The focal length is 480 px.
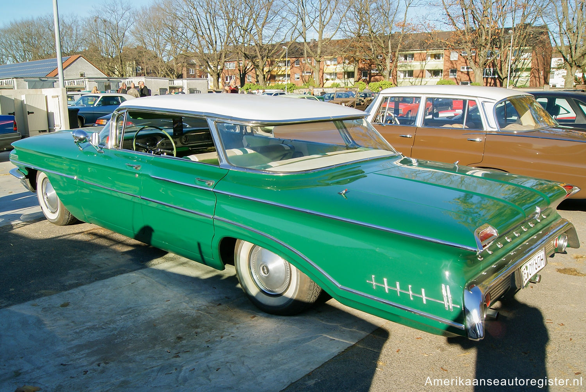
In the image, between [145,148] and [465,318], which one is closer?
[465,318]

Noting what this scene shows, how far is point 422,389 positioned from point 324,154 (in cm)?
207

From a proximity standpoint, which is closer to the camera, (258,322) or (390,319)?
(390,319)

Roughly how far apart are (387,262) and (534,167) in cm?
390

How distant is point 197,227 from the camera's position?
370 cm

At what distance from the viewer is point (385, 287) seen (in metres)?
2.71

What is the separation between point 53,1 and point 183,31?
133 feet

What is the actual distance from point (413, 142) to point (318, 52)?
46726mm

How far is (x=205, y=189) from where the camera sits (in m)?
3.64

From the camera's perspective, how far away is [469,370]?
9.16ft

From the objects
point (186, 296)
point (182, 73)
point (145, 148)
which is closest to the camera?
point (186, 296)

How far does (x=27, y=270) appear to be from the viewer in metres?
4.37

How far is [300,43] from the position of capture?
245 ft

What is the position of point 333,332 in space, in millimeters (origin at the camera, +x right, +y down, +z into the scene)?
(276, 921, 3252)

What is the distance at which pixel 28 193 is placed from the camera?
7539 mm

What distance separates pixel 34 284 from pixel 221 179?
6.32 feet

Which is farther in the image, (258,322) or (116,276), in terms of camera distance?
(116,276)

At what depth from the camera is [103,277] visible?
4.24 metres

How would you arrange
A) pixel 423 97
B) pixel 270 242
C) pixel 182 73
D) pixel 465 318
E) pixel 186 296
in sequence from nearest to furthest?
1. pixel 465 318
2. pixel 270 242
3. pixel 186 296
4. pixel 423 97
5. pixel 182 73

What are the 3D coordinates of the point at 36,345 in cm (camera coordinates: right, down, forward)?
(-167, 97, 312)

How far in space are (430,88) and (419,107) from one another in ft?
0.96

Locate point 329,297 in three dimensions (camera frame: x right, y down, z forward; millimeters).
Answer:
(271, 759, 3598)

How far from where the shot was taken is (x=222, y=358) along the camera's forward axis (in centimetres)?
294
